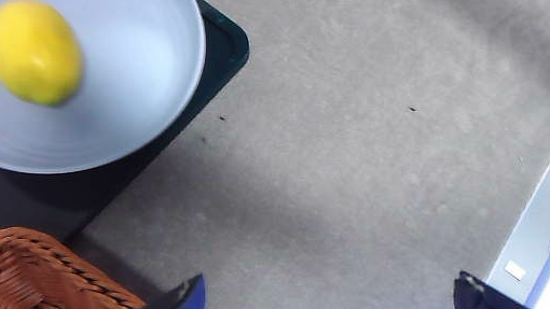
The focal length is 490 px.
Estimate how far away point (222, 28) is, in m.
0.43
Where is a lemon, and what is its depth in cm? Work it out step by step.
Pixel: (32, 52)
Opposite edges: (33, 0), (33, 101)
Span in pixels = 101 - 0 = 101 px
True span ≈ 7.2 cm
Depth = focal length × true span / span in pixels = 490 × 7.2 / 101 = 34.9 cm
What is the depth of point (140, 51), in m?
0.42
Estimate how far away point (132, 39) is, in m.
0.42
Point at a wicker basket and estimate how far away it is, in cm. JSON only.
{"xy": [43, 299], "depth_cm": 34.6}
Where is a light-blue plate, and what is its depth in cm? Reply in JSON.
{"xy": [141, 61], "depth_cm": 41.4}
